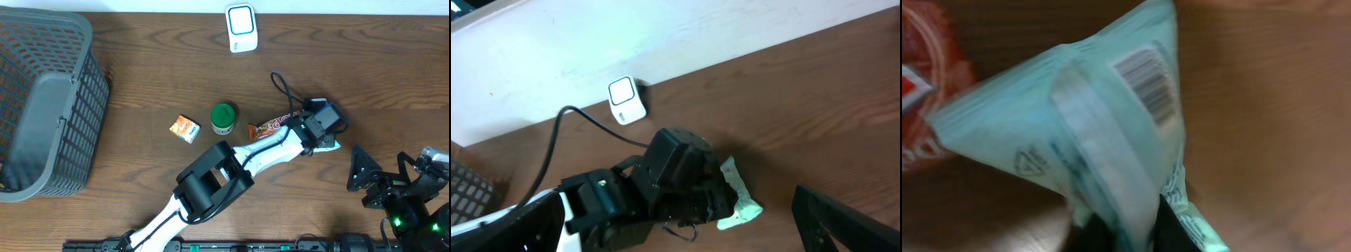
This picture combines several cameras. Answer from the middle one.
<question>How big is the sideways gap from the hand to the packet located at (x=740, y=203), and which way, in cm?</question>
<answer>Right by 11.3 cm</answer>
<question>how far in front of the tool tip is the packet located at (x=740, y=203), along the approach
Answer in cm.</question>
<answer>Roughly 22.6 cm</answer>
